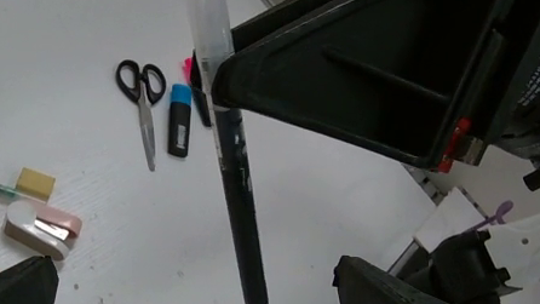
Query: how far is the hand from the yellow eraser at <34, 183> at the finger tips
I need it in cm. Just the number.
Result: 34.6
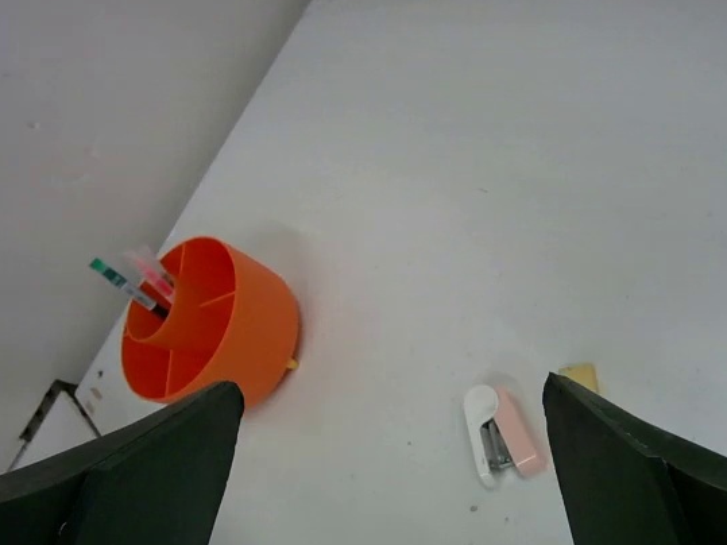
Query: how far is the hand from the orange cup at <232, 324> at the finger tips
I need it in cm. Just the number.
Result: 29.2
